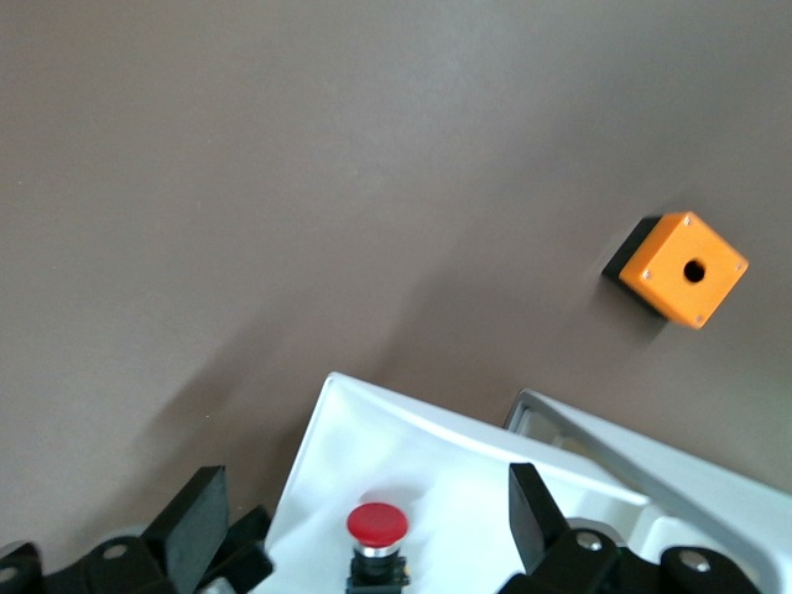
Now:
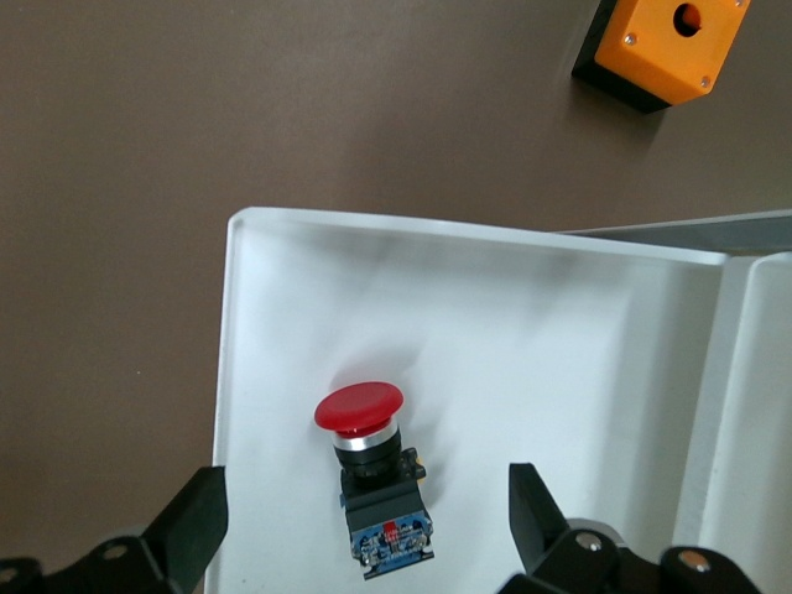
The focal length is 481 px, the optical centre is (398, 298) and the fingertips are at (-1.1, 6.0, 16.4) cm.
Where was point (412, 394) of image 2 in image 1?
[414, 518]
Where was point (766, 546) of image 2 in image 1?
out of view
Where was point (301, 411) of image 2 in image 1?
[336, 510]
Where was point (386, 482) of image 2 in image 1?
[381, 581]
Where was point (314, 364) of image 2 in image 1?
[354, 481]
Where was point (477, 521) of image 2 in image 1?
out of view
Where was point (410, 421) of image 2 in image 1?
[407, 537]
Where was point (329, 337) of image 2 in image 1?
[369, 466]
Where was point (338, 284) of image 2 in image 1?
[388, 435]
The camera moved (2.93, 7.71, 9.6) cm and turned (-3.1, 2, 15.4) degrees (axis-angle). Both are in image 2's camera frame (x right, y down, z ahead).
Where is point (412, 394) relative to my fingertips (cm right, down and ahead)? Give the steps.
In image 1: (414, 518)
Lens distortion: small
Corrected for the turn = (414, 518) rotated by (3.1, -2, -15.4) degrees = (450, 478)
Shift in y = 478 - 394 = 84 px
Pixels from centre = 478 - 298 = 180 px
Depth = (focal length · move down - pixels from centre · move ahead) / shift = (481 · 7.71 - 180 · 9.6) / 84 = (3708.51 - 1728) / 84 = 1980.51 / 84 = 23.6 cm
Right of the camera = (x - centre x) · depth / focal length = (412 - 398) · 23.6 / 481 = 0.7 cm
Down from the camera = (y - centre y) · depth / focal length = (394 - 298) · 23.6 / 481 = 4.7 cm
From the fingertips = (right, down, depth) - fingertips = (0.7, 4.7, 23.6) - (-1.1, 6.0, 16.4) = (1.8, -1.3, 7.2) cm
Between the fingers? no
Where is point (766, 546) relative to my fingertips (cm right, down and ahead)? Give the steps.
In image 1: out of view, so can't triangulate
Estimated depth ≈ 17.3 cm
Right of the camera ≈ 13.4 cm
Down from the camera ≈ 9.0 cm
From the fingertips = (right, down, depth) - fingertips = (13.4, 9.0, 17.3) - (-1.1, 6.0, 16.4) = (14.5, 3.0, 0.9) cm
Between the fingers? no
